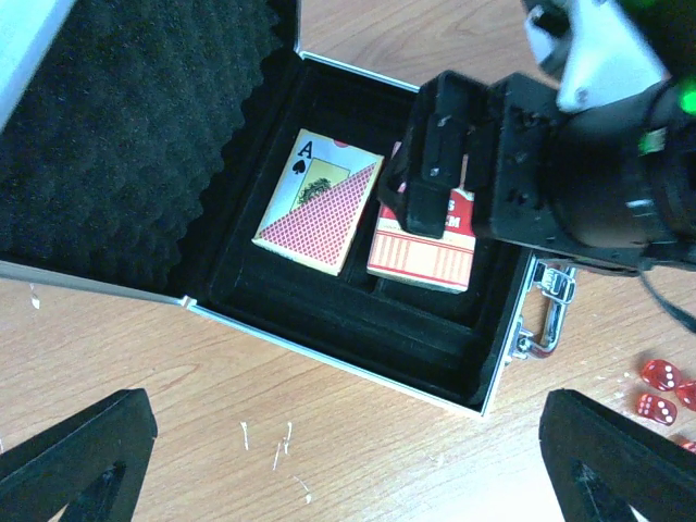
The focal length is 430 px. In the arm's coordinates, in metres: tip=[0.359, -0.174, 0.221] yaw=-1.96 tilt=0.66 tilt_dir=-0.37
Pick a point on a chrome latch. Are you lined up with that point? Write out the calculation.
Chrome latch: at (555, 282)
Where the gripper would land if lowered straight down: (352, 380)
Gap right in the image ≈ 0.139 m
Gap up in the image ≈ 0.065 m
Image right, in the arm's axes = (cos(yaw), sin(yaw)) = (cos(-1.96), sin(-1.96)) = (-0.379, -0.925)
Image up, in the arm's axes = (-sin(yaw), cos(yaw)) = (0.925, -0.379)
Move = gap right * image right + gap up * image up = 0.139 * (-0.379, -0.925) + 0.065 * (0.925, -0.379) = (0.007, -0.153) m
Target = tip + move = (0.359, -0.174) + (0.007, -0.153) = (0.366, -0.327) m
Length of the move = sqrt(0.007^2 + (-0.153)^2) = 0.153 m
Lined up (within 0.02 m)? 0.153 >= 0.02, so no
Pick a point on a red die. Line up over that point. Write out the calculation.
Red die: at (660, 374)
Where the gripper would land if lowered straight down: (352, 380)
Gap right in the image ≈ 0.204 m
Gap up in the image ≈ 0.004 m
Image right, in the arm's axes = (cos(yaw), sin(yaw)) = (cos(-1.96), sin(-1.96)) = (-0.379, -0.925)
Image up, in the arm's axes = (-sin(yaw), cos(yaw)) = (0.925, -0.379)
Move = gap right * image right + gap up * image up = 0.204 * (-0.379, -0.925) + 0.004 * (0.925, -0.379) = (-0.074, -0.190) m
Target = tip + move = (0.359, -0.174) + (-0.074, -0.190) = (0.285, -0.364) m
Length of the move = sqrt((-0.074)^2 + (-0.190)^2) = 0.204 m
Lined up before moving (within 0.02 m)? 0.204 >= 0.02, so no
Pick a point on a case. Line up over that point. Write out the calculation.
Case: at (438, 347)
Where the gripper would land if lowered straight down: (352, 380)
Gap right in the image ≈ 0.060 m
Gap up in the image ≈ 0.022 m
Image right, in the arm's axes = (cos(yaw), sin(yaw)) = (cos(-1.96), sin(-1.96)) = (-0.379, -0.925)
Image up, in the arm's axes = (-sin(yaw), cos(yaw)) = (0.925, -0.379)
Move = gap right * image right + gap up * image up = 0.060 * (-0.379, -0.925) + 0.022 * (0.925, -0.379) = (-0.002, -0.064) m
Target = tip + move = (0.359, -0.174) + (-0.002, -0.064) = (0.357, -0.238) m
Length of the move = sqrt((-0.002)^2 + (-0.064)^2) = 0.064 m
Lined up before moving (within 0.02 m)? 0.064 >= 0.02, so no
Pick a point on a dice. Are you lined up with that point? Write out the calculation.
Dice: at (685, 392)
Where the gripper would land if lowered straight down: (352, 380)
Gap right in the image ≈ 0.221 m
Gap up in the image ≈ -0.008 m
Image right, in the arm's axes = (cos(yaw), sin(yaw)) = (cos(-1.96), sin(-1.96)) = (-0.379, -0.925)
Image up, in the arm's axes = (-sin(yaw), cos(yaw)) = (0.925, -0.379)
Move = gap right * image right + gap up * image up = 0.221 * (-0.379, -0.925) + (-0.008) * (0.925, -0.379) = (-0.091, -0.201) m
Target = tip + move = (0.359, -0.174) + (-0.091, -0.201) = (0.268, -0.375) m
Length of the move = sqrt((-0.091)^2 + (-0.201)^2) = 0.221 m
Lined up (within 0.02 m)? 0.221 >= 0.02, so no
